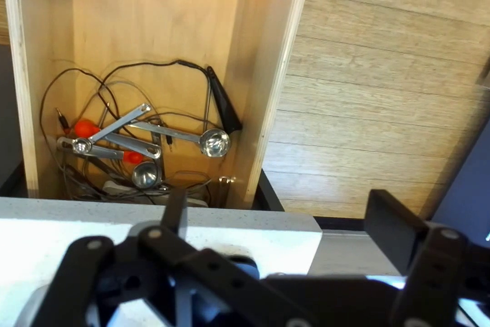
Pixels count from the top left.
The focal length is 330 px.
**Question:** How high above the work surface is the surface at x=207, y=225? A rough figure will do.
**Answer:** Approximately 0cm.

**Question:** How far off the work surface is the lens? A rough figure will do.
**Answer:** Approximately 28cm.

